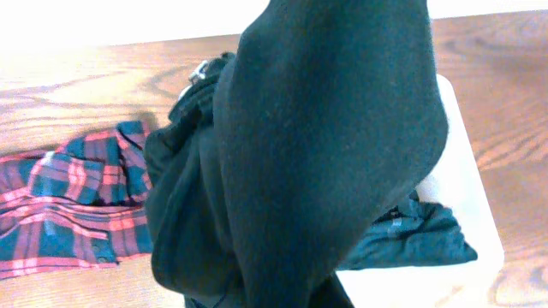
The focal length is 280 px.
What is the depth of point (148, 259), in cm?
42.4
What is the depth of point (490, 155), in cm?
52.8
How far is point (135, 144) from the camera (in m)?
0.42
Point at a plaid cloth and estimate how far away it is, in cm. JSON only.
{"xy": [74, 188], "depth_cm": 39.3}
